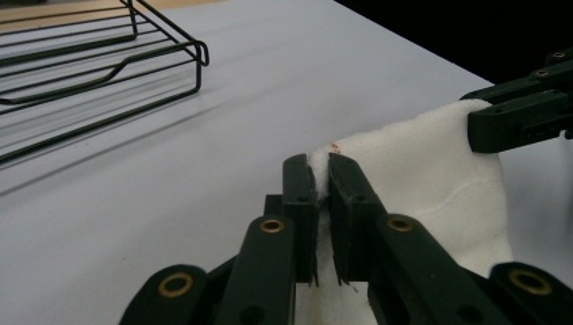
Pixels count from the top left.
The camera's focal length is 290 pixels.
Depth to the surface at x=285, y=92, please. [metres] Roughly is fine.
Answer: Roughly 0.28 m
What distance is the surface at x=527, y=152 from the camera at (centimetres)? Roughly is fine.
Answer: Roughly 29 cm
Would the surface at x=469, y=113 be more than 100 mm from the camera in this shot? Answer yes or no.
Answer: Yes
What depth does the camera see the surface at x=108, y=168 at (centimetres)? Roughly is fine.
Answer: Roughly 19 cm
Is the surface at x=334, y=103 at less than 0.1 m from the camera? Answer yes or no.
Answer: No
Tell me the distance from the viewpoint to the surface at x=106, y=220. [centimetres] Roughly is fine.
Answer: Roughly 17 cm
